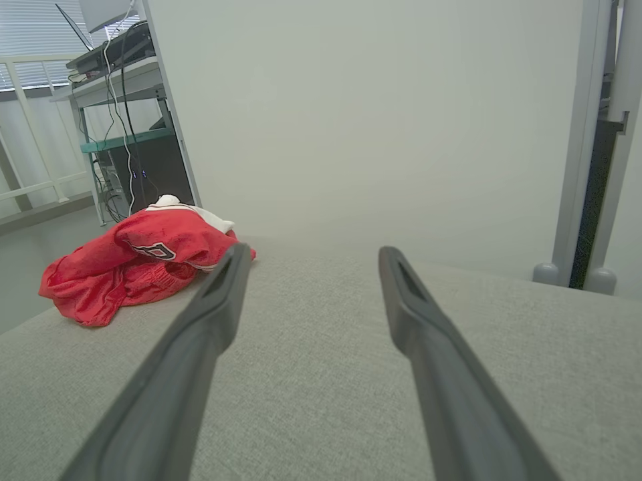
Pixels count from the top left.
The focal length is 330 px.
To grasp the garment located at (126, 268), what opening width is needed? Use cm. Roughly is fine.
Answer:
10 cm.
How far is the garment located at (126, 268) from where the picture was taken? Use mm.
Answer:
417 mm.
